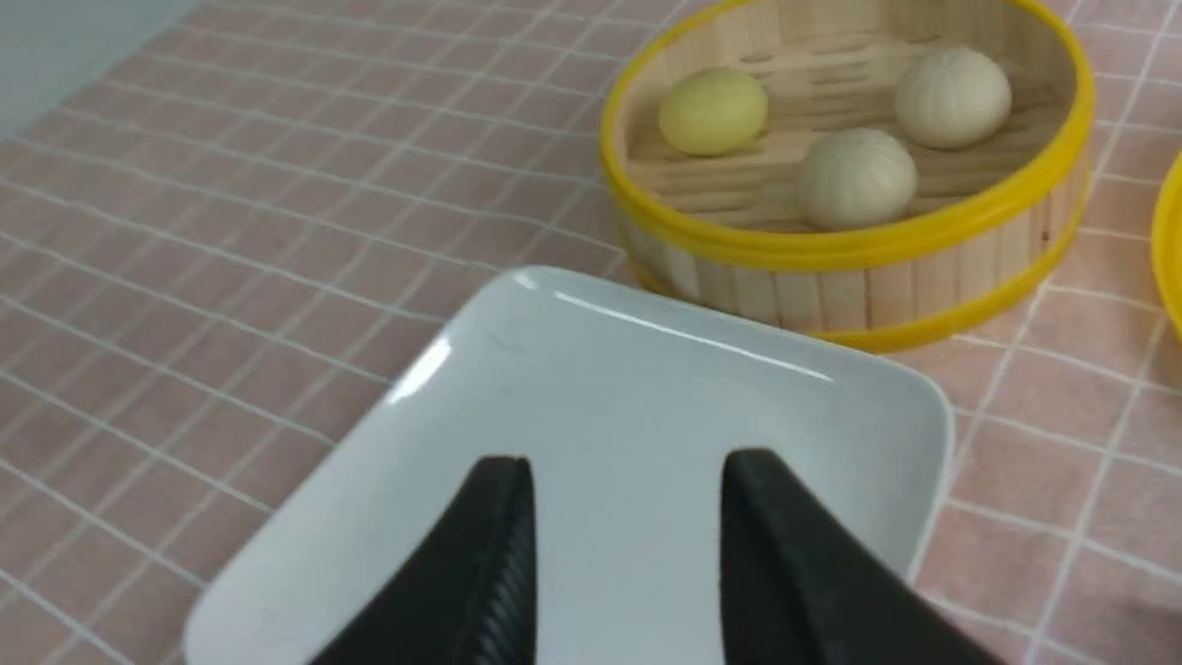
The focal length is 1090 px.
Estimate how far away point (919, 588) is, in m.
0.387
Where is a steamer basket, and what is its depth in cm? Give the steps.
Position in the image: (879, 288)
Endpoints: (603, 159), (1084, 159)
Size in the image = 1084 - 603 = 481 px
Physical size: about 21.0 cm
Distance = focal length * physical size / size in the image = 1090 * 21.0 / 481 = 47.6 cm
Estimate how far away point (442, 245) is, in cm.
59.9
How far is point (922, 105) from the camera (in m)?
0.515
